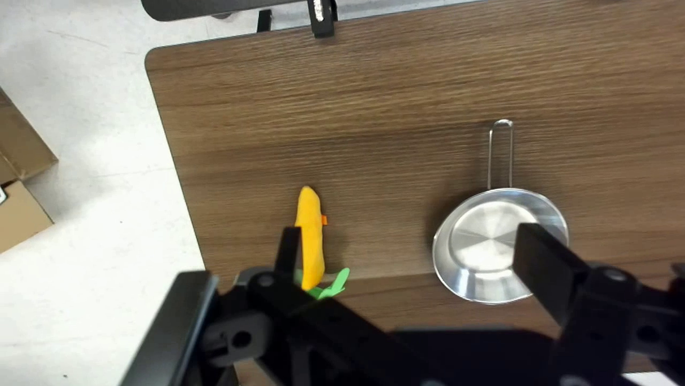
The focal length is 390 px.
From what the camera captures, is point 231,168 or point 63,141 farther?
point 63,141

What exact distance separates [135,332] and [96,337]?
0.163 m

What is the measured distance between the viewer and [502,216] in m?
0.406

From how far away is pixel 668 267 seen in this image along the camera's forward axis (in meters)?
0.431

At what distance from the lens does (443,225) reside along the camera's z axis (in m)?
0.401

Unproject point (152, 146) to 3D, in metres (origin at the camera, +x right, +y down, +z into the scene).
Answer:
(-0.576, -0.146, 1.181)

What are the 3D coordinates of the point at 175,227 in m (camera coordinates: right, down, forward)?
(-0.554, 0.106, 1.293)

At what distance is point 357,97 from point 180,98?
6.97 inches

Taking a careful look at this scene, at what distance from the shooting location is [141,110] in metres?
1.136

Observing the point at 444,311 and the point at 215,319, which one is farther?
the point at 444,311

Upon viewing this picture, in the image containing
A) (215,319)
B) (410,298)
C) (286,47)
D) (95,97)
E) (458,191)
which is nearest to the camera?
(215,319)

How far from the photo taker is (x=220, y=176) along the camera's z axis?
421mm

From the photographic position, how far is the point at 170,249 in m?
1.330

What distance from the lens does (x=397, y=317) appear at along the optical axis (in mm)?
482

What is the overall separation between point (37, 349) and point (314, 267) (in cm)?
172.2

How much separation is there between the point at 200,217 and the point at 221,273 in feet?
0.248

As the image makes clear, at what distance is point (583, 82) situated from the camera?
36.1cm
